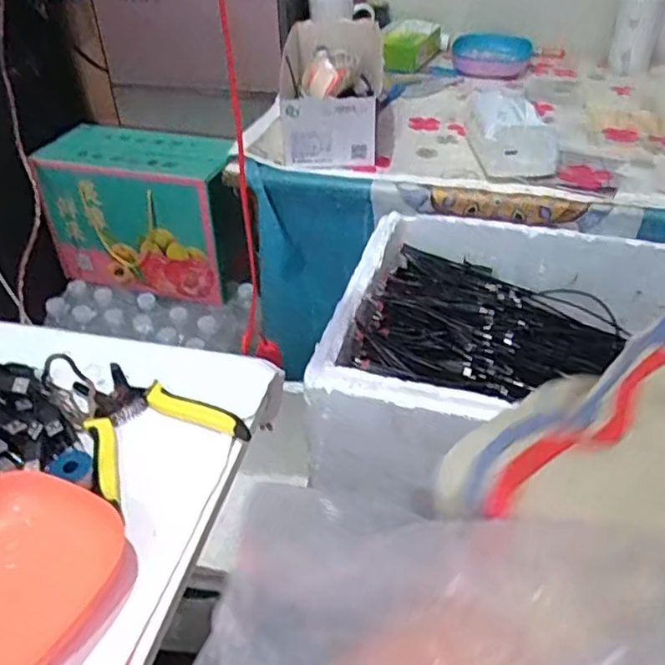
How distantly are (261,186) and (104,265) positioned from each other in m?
0.428

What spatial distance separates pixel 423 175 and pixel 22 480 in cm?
58.1

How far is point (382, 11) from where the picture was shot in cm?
112.1

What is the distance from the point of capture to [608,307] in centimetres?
79.7

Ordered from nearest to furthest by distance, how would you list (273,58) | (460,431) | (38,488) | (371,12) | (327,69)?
(38,488) < (460,431) < (327,69) < (273,58) < (371,12)

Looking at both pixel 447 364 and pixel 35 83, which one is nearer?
pixel 447 364

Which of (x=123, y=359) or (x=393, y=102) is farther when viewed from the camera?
(x=393, y=102)

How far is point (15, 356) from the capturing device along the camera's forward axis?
1.944 feet

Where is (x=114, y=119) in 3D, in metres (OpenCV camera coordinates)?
(-0.384, -0.375, 1.146)

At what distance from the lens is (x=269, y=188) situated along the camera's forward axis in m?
0.839

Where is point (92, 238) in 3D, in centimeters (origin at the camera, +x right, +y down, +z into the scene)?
(-40.5, -15.9, 110.2)

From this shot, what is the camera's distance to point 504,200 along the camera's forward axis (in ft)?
2.553

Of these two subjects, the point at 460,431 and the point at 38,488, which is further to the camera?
the point at 460,431

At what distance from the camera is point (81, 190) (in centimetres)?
104.6

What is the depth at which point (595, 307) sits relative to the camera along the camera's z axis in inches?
31.15

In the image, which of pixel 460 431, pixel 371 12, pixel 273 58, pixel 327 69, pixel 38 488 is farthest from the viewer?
pixel 371 12

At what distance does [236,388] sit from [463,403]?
0.643 feet

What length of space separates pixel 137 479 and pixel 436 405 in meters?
0.253

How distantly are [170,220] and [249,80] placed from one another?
0.804 ft

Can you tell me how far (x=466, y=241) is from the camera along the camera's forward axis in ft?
2.647

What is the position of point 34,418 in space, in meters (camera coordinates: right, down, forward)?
(-0.229, 0.066, 0.501)

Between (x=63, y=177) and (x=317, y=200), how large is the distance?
0.466 metres

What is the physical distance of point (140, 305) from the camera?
1150 millimetres
